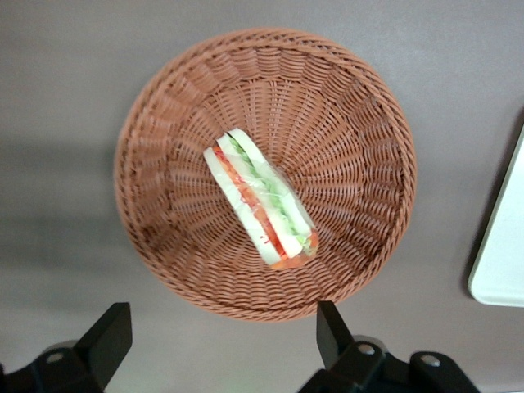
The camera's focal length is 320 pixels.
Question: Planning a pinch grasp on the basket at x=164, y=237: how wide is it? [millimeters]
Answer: 286 mm.

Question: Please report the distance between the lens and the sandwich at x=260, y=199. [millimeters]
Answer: 265 mm.

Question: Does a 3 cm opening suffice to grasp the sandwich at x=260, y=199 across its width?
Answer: No.

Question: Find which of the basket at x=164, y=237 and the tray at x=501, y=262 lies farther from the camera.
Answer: The tray.

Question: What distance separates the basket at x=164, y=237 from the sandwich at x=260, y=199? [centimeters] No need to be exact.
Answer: 14 cm.

